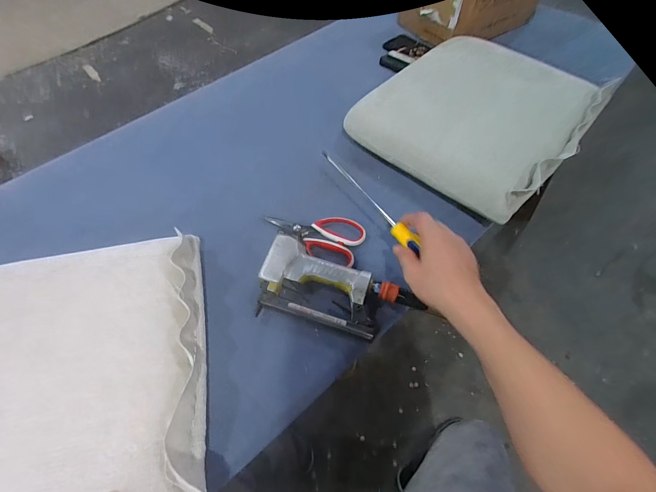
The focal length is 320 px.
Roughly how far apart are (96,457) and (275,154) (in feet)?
1.825

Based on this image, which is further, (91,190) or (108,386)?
(91,190)

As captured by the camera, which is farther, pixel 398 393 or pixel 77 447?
pixel 398 393

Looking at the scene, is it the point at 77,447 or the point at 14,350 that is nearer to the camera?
the point at 77,447

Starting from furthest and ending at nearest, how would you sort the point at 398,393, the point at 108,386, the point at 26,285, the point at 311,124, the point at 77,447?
1. the point at 398,393
2. the point at 311,124
3. the point at 26,285
4. the point at 108,386
5. the point at 77,447

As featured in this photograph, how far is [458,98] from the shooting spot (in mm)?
626

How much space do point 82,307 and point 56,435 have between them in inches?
6.15

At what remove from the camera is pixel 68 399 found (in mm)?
375

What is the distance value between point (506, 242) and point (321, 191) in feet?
3.917

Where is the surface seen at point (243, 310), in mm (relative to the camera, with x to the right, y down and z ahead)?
(-128, 99, 488)

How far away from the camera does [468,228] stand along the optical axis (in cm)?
55.5

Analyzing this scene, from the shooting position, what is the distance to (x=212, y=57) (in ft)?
7.675

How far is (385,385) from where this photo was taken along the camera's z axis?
1.074 meters

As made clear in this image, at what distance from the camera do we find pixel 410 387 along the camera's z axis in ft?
3.546

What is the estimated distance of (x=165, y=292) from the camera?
0.453 metres

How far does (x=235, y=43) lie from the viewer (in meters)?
2.388

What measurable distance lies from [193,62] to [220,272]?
7.859 feet

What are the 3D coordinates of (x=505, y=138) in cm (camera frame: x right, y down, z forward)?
(30.5, -18.5, 54.8)

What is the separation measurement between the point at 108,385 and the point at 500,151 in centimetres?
66.0

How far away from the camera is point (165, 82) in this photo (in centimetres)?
208.3

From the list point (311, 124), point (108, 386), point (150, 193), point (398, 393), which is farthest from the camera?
point (398, 393)

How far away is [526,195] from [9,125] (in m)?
2.815

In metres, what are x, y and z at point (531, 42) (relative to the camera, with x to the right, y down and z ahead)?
(0.509, -0.511, 0.800)
